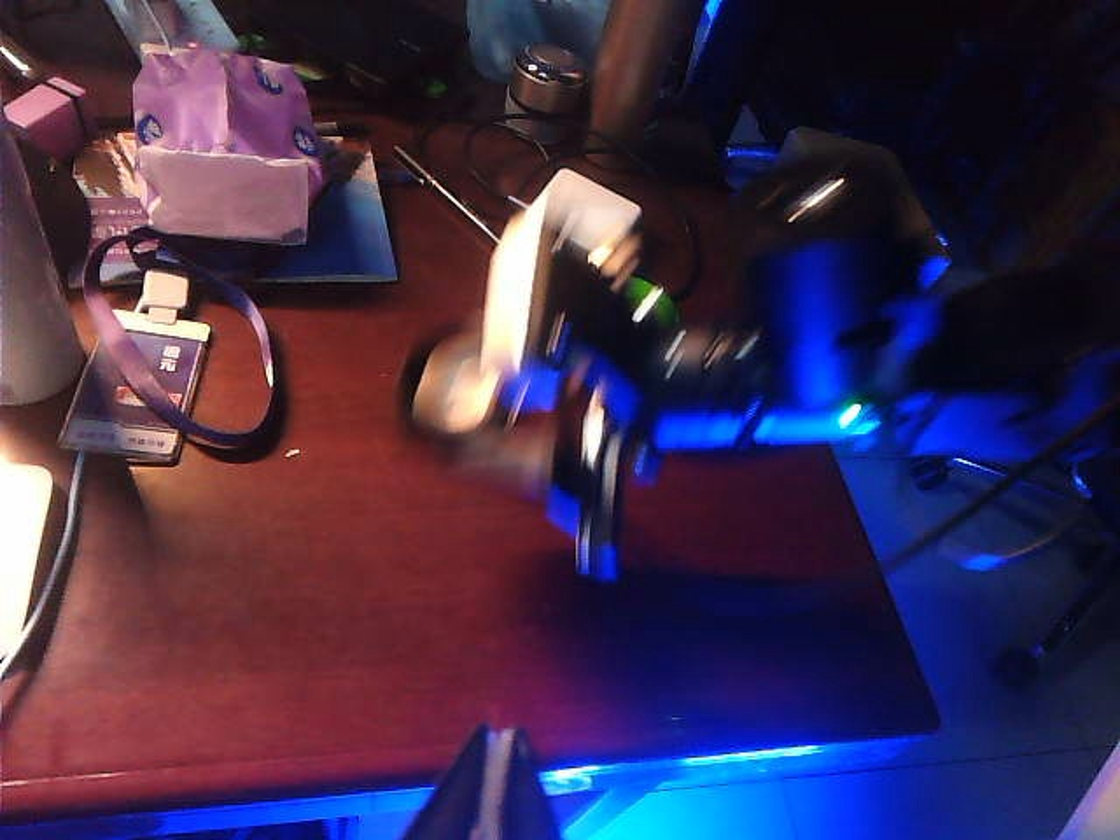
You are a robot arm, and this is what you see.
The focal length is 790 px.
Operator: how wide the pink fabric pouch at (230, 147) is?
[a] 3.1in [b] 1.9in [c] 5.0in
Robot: c
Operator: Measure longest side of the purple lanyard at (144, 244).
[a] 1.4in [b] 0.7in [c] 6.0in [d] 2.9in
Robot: c
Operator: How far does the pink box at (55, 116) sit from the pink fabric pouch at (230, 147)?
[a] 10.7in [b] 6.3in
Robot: b
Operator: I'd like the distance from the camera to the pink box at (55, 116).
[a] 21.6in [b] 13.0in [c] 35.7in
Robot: a
